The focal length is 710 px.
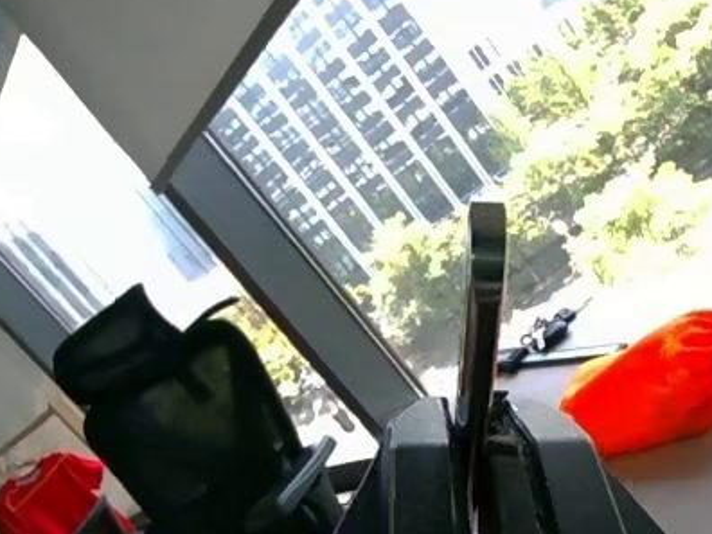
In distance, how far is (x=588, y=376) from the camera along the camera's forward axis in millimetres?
585

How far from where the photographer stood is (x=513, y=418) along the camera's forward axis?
8.3 cm

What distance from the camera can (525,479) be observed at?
74 millimetres

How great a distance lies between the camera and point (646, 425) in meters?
0.52

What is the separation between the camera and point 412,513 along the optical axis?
2.66 inches

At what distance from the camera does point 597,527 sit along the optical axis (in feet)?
0.21

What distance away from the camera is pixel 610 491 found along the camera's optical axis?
0.07 metres

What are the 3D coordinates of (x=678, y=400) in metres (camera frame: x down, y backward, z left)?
(0.098, -0.505, -0.240)

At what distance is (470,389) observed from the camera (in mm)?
77

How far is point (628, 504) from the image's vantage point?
6.8cm
